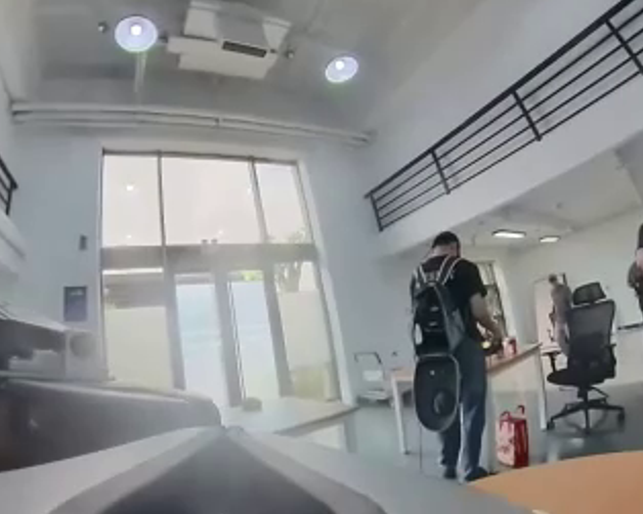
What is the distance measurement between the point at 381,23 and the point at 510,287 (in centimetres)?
785.5

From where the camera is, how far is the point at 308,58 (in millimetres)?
6183

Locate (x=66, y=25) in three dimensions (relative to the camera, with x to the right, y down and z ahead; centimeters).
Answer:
(-398.2, -414.3, 335.9)

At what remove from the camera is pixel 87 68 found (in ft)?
14.120

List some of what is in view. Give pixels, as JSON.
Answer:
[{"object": "person", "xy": [451, 340]}, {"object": "orange table", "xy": [588, 494]}]

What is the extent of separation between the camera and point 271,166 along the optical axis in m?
6.930

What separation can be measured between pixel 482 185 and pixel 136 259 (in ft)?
20.082

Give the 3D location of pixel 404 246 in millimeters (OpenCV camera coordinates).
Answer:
(1784, -220, 6829)

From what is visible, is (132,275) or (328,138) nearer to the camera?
(132,275)

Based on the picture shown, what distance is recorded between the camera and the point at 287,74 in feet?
21.093

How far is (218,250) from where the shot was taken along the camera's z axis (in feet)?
18.353

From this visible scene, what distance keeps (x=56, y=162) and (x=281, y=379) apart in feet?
19.107

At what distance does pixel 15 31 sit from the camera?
2552 millimetres

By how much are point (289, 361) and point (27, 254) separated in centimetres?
504.9

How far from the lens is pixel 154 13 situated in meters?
4.019

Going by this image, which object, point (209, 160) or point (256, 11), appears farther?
point (209, 160)

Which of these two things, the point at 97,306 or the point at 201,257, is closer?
the point at 97,306

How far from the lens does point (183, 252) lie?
5185 mm
